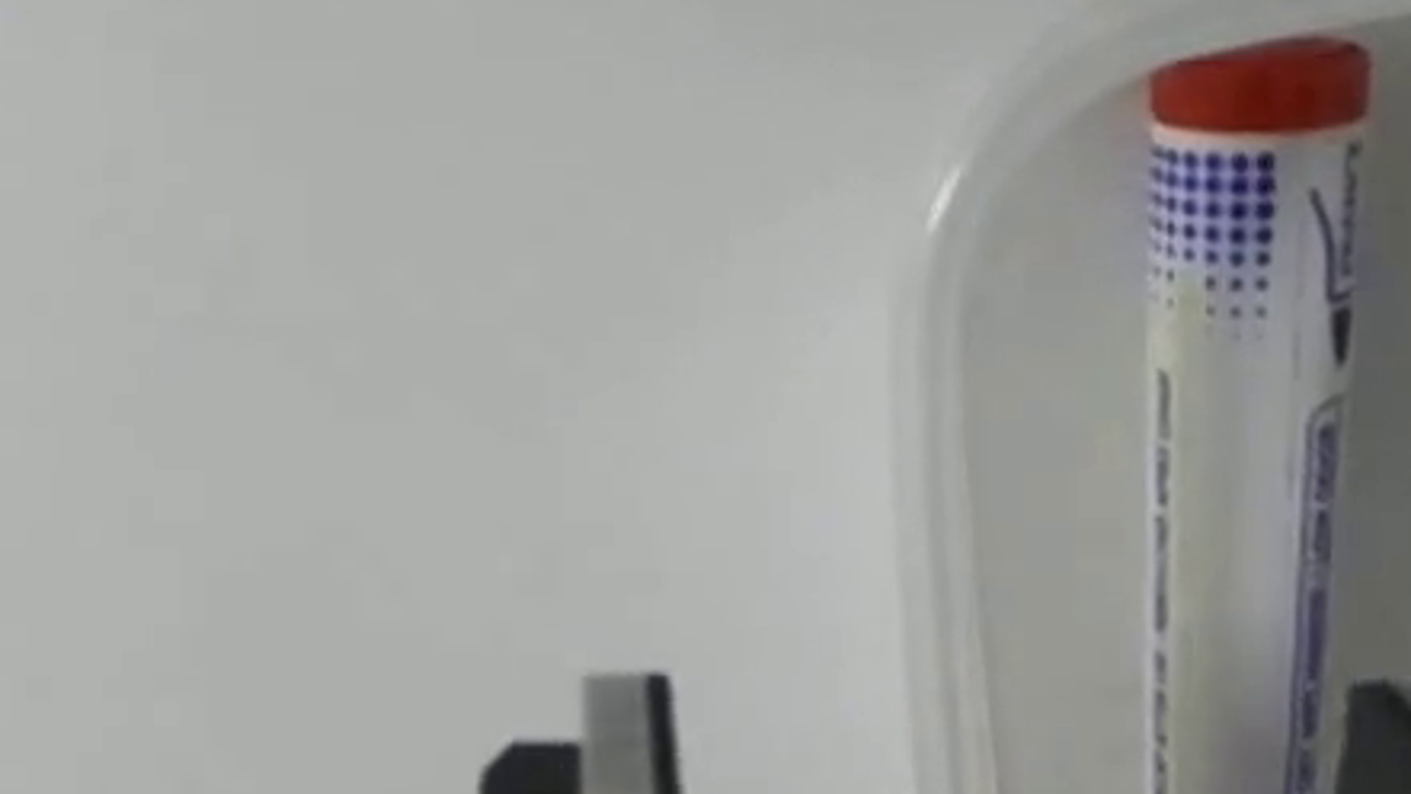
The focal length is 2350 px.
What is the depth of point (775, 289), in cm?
23.3
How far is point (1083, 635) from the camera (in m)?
0.25
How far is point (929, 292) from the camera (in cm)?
23.3
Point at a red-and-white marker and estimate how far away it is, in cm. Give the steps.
Location: (1246, 581)
Opposite edges: (1145, 650), (1324, 651)
Apparent span = sqrt((1324 - 1145)**2 + (651 - 650)**2) = 179 px
Physical span ~ 1.7 cm
Depth = focal length * physical span / apparent span = 2350 * 1.7 / 179 = 22.3 cm
